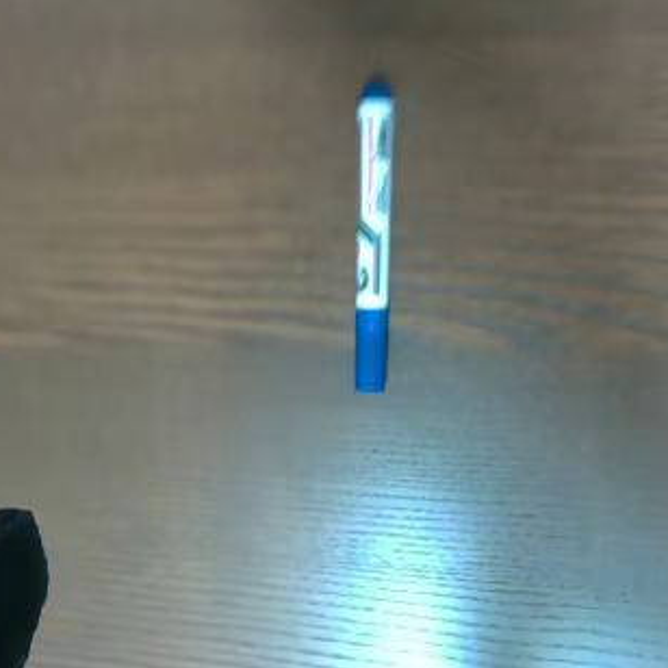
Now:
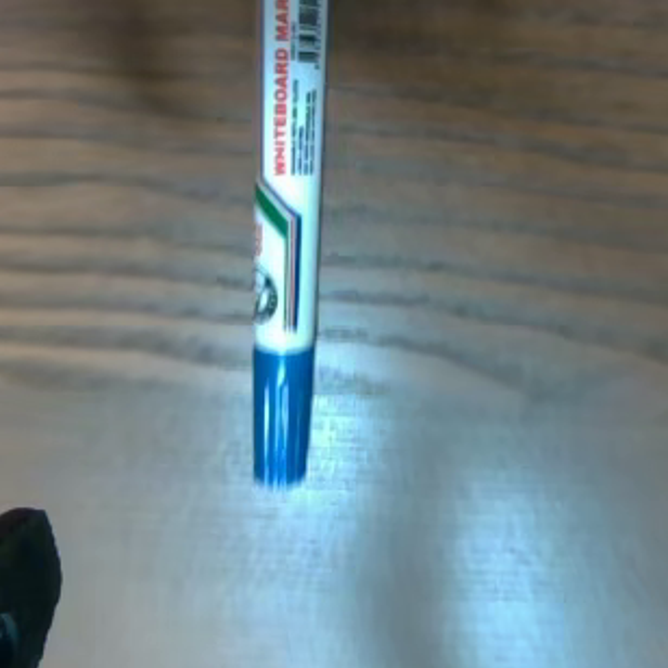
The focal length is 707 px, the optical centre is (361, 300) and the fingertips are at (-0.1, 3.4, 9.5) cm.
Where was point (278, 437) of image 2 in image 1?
[369, 366]
